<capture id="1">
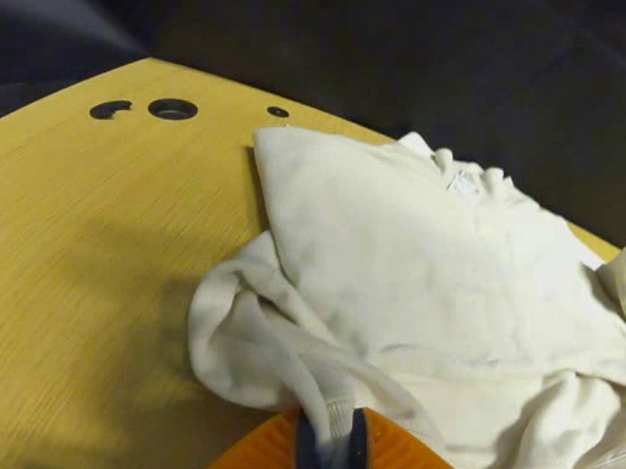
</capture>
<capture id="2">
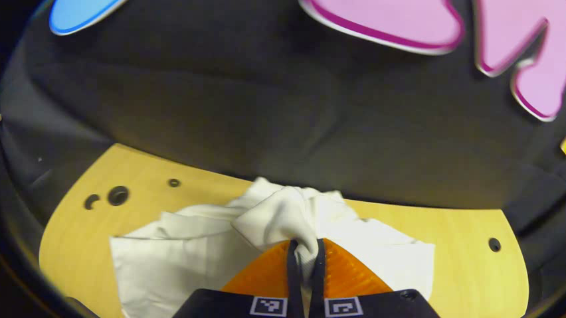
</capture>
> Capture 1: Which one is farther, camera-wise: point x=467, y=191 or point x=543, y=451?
Point x=467, y=191 sits farther back.
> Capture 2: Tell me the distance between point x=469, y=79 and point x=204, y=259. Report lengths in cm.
About 39.4 centimetres apart.
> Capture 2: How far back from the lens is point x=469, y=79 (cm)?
11.7 centimetres or so.
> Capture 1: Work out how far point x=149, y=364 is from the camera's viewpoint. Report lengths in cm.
18.1 centimetres or so.
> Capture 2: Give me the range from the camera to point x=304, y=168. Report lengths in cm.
The camera is 30.2 centimetres from point x=304, y=168.
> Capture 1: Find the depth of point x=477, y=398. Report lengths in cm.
Around 21.1 centimetres.
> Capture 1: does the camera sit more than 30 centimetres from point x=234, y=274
No.
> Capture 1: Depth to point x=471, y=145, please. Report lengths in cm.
43.4 centimetres or so.
